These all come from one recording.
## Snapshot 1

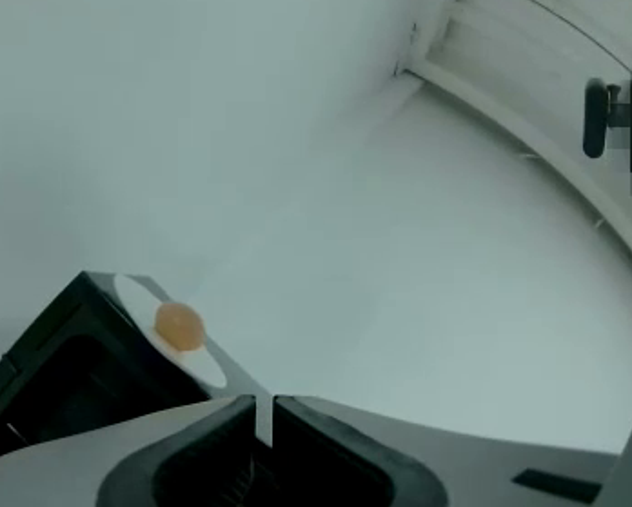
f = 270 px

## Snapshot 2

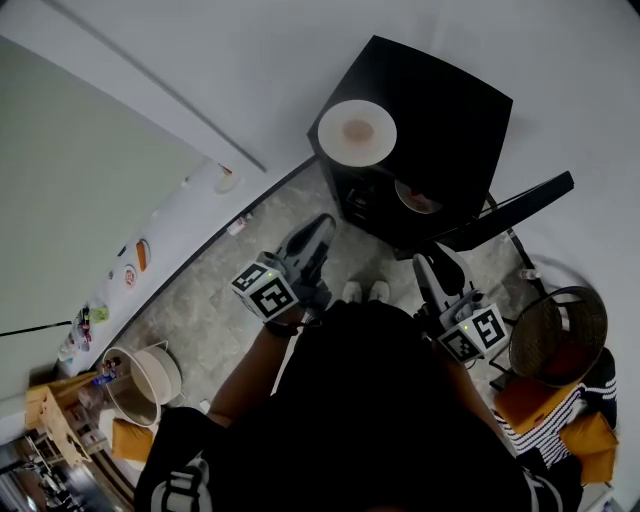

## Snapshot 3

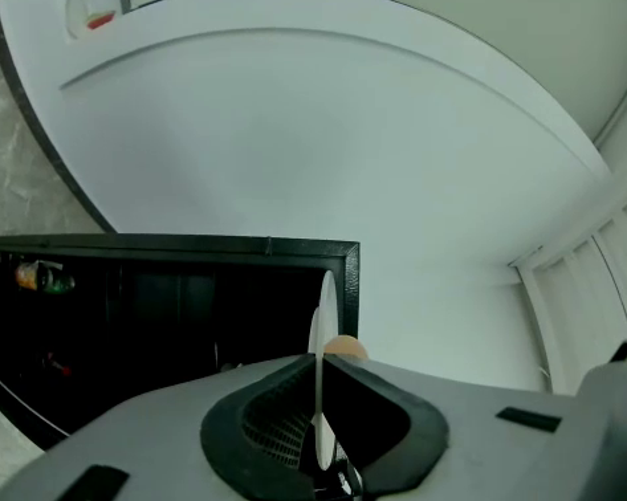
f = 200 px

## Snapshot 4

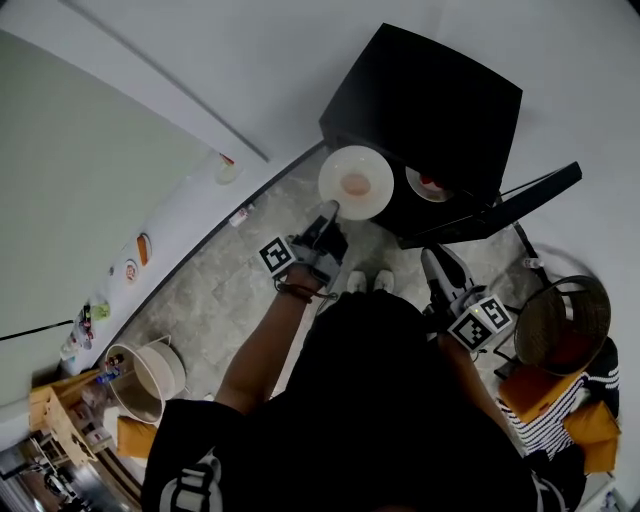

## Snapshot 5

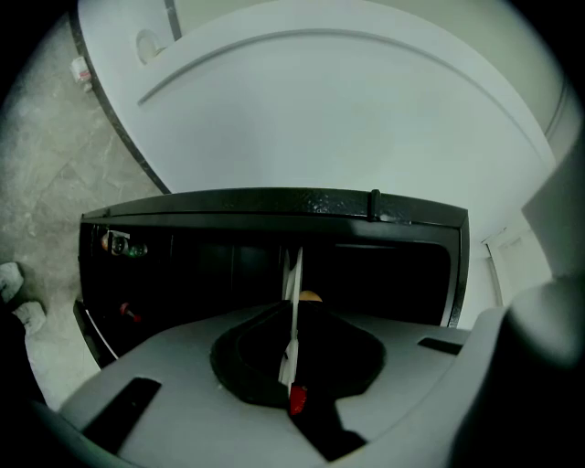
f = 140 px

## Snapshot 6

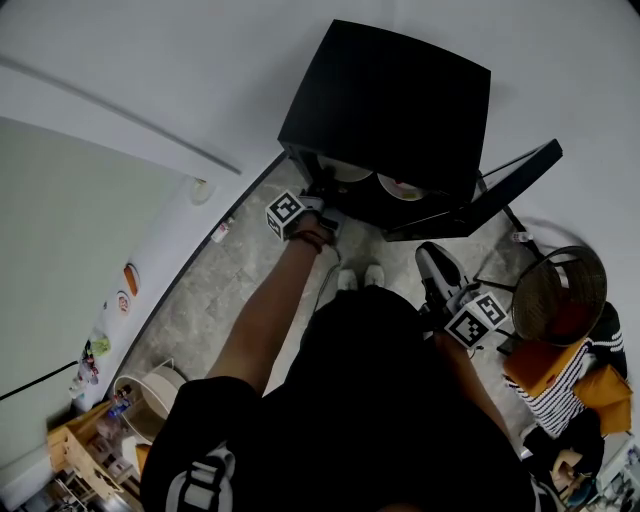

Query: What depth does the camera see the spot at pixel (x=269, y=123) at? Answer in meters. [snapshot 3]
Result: That's 0.465 m.
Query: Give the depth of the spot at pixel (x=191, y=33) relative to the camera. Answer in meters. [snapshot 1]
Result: Around 0.462 m.
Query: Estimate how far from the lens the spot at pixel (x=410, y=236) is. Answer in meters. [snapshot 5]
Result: About 0.085 m.
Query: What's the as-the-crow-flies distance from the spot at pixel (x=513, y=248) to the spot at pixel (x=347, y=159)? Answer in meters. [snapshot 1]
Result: They're about 0.873 m apart.
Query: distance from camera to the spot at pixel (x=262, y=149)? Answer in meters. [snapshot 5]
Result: Roughly 0.415 m from the viewpoint.
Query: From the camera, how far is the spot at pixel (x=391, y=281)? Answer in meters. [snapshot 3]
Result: Depth: 1.107 m.
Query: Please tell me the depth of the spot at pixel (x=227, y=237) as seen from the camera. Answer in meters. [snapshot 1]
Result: 1.043 m.
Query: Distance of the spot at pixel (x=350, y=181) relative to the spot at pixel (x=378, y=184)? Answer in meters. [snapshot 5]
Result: Around 0.124 m, point to point.
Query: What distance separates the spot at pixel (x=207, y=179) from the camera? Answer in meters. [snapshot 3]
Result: Looks like 0.577 m.
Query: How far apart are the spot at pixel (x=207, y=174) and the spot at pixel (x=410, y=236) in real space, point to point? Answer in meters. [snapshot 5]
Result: Approximately 0.629 m.
